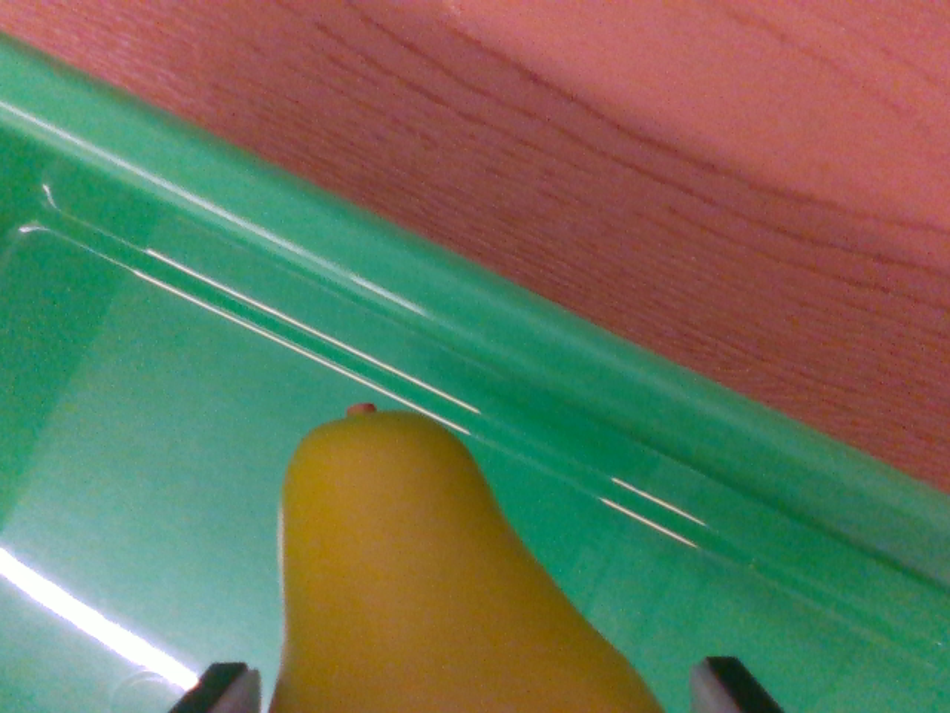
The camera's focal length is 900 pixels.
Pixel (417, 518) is 14 cm above the table.
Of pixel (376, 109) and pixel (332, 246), pixel (332, 246) is higher.
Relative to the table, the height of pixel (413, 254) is 13 cm.
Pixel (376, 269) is 13 cm above the table.
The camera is 27 cm above the table.
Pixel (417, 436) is 12 cm above the table.
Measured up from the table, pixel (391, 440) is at 12 cm.
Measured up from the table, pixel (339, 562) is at 14 cm.
